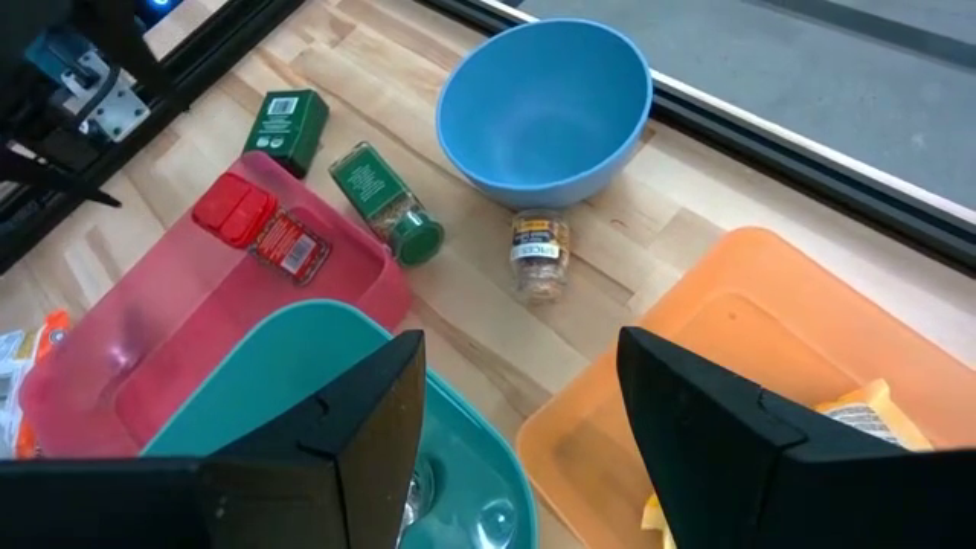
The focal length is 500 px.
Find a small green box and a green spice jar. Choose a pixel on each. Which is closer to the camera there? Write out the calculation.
Small green box: at (282, 124), depth ≈ 46.1 cm
Green spice jar: at (382, 199), depth ≈ 37.9 cm
Comparison: 37.9 < 46.1
Answer: green spice jar
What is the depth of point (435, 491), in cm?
31.9
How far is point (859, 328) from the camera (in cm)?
26.1
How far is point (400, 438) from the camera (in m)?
0.08
